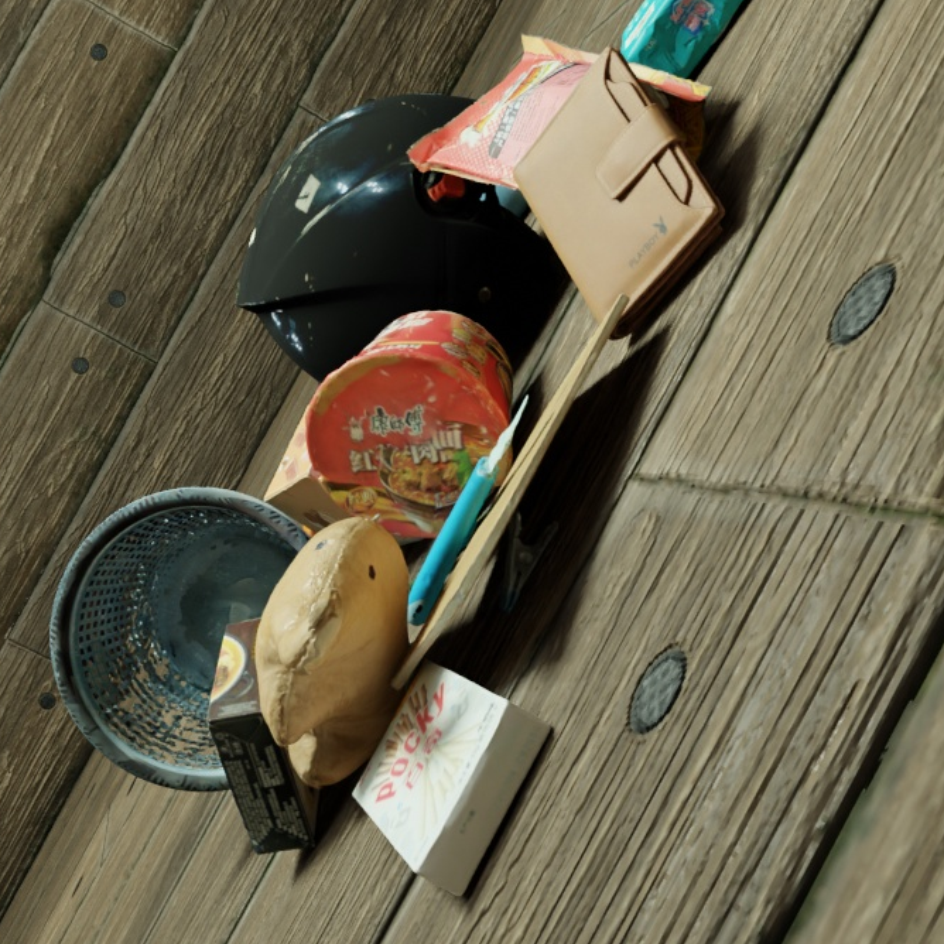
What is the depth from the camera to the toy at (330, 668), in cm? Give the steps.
Edge pixels: (332, 523), (330, 784)
Actual size across the view ≈ 14.6 cm
Apparent size = √((332 - 330)² + (784 - 523)²) = 261 px
Focal length ≈ 1300 px
Distance from the camera = focal length × actual size / apparent size = 1300 × 14.6 / 261 = 72.7 cm
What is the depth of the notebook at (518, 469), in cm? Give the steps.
Edge pixels: (625, 294), (398, 688)
Actual size across the view ≈ 24.9 cm
Apparent size = √((625 - 398)² + (688 - 294)²) = 455 px
Distance from the camera = focal length × actual size / apparent size = 1300 × 24.9 / 455 = 71.1 cm
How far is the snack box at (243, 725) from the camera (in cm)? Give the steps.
Edge pixels: (228, 626), (302, 850)
Actual size across the view ≈ 15.4 cm
Apparent size = √((302 - 228)² + (850 - 626)²) = 236 px
Distance from the camera = focal length × actual size / apparent size = 1300 × 15.4 / 236 = 84.8 cm
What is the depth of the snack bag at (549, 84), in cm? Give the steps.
Edge pixels: (408, 155), (709, 88)
Actual size across the view ≈ 20.5 cm
Apparent size = √((709 - 408)² + (155 - 88)²) = 308 px
Distance from the camera = focal length × actual size / apparent size = 1300 × 20.5 / 308 = 86.5 cm
